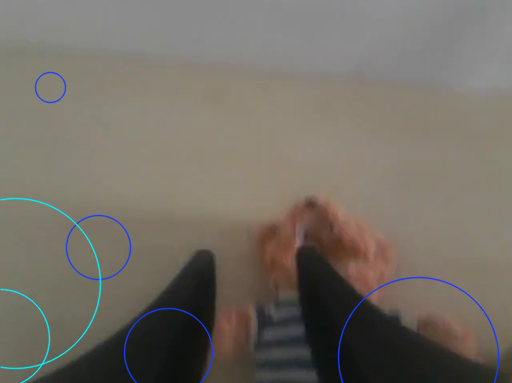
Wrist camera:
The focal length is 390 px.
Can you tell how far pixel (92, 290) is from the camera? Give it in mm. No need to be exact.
404 mm
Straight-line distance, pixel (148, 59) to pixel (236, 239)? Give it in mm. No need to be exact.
312 mm
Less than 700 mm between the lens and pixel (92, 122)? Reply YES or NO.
YES
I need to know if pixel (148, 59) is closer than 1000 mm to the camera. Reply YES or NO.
YES
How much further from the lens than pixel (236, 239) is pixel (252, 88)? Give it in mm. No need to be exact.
138 mm
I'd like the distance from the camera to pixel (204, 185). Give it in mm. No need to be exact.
485 mm
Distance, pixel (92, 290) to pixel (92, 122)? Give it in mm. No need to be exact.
232 mm
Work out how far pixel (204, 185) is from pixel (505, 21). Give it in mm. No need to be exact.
410 mm
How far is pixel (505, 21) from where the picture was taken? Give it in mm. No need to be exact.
471 mm
